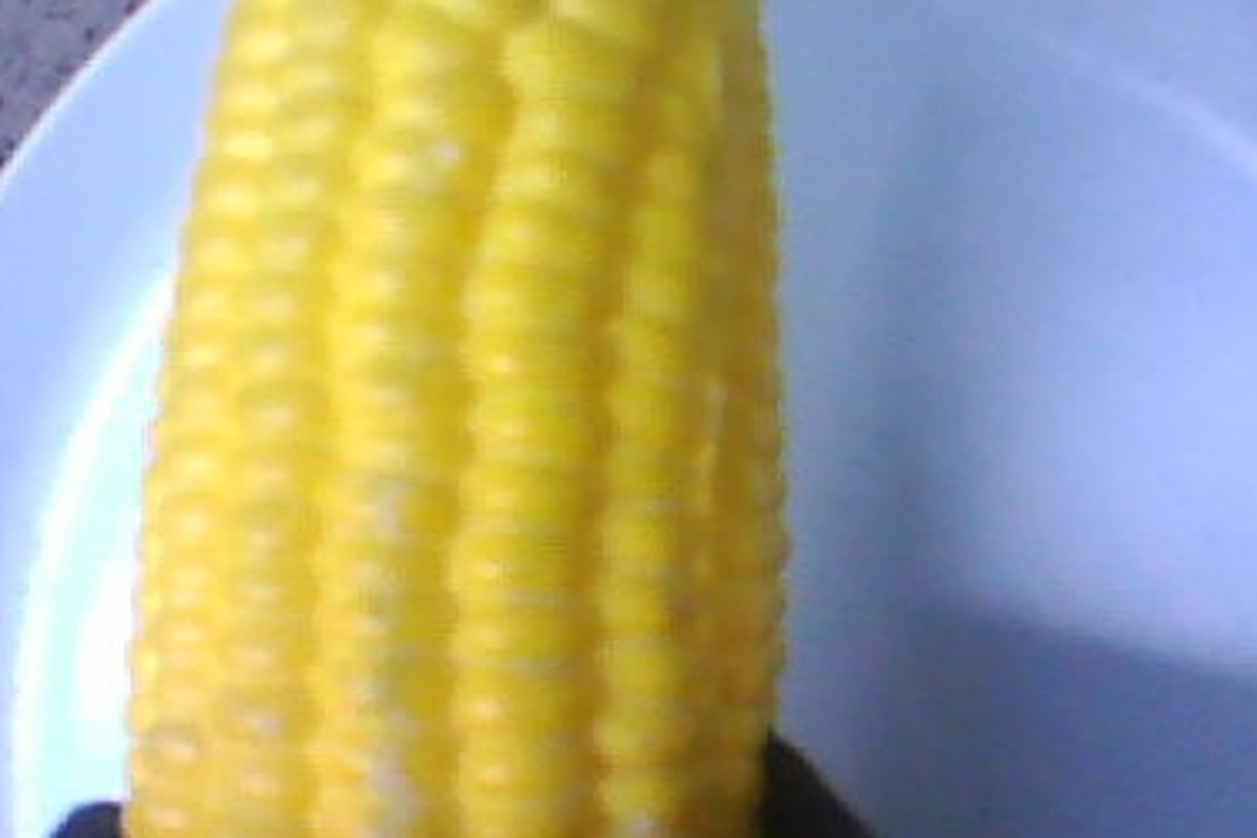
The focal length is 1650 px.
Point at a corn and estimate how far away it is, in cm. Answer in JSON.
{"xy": [457, 655], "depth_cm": 8.9}
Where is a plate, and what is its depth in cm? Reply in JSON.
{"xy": [1144, 145], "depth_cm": 13.1}
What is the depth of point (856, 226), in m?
0.147
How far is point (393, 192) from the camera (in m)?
0.093
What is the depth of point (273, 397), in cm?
9.3
